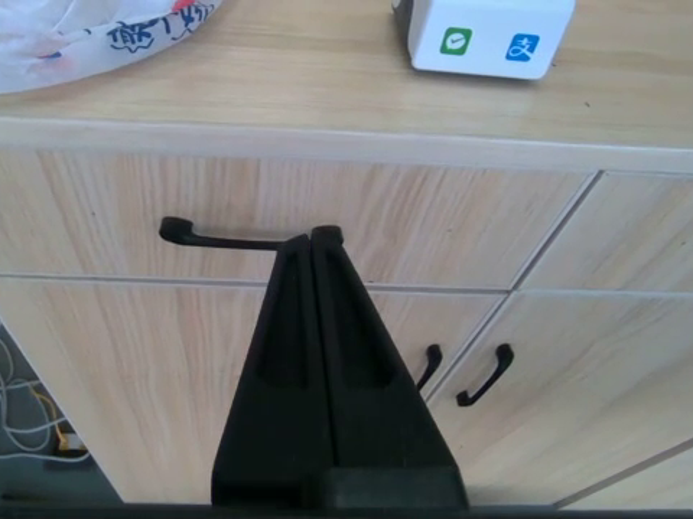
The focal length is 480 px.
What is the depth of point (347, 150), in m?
0.28
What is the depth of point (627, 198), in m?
0.32
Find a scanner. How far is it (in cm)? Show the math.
Position in the image: (490, 33)
Edges: (403, 40), (560, 40)
Apparent span = 560 - 403 = 157 px
Actual span ~ 9.9 cm
Distance from the camera = focal length * actual span / apparent span = 480 * 9.9 / 157 = 30.3 cm
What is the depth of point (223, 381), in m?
0.52
